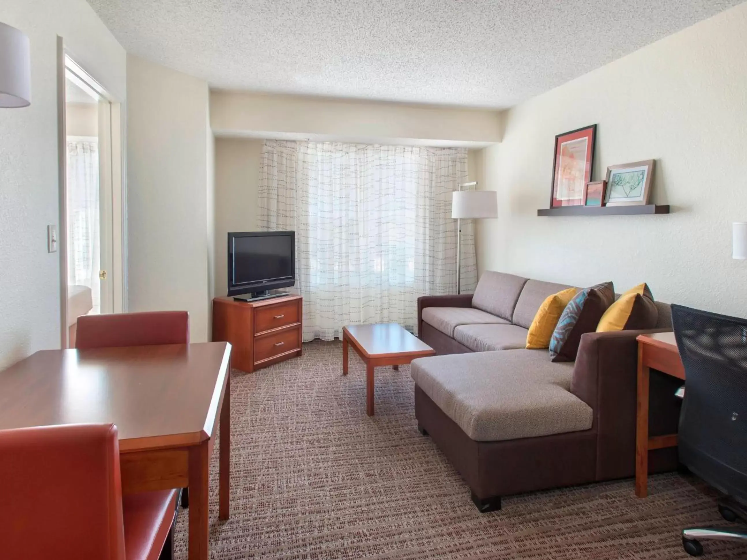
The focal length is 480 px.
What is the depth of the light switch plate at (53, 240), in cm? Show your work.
Edge pixels: (52, 224), (53, 253)
Actual size ~ 12.3 cm
Size in the image = sqrt((53 - 52)**2 + (253 - 224)**2) = 29 px
Distance = focal length * actual size / size in the image = 480 * 12.3 / 29 = 203.6 cm
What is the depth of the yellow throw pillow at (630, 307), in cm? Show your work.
Edge pixels: (599, 320), (657, 319)
Actual size ~ 30.6 cm
Size in the image = sqrt((657 - 599)**2 + (320 - 319)**2) = 58 px
Distance = focal length * actual size / size in the image = 480 * 30.6 / 58 = 253.2 cm
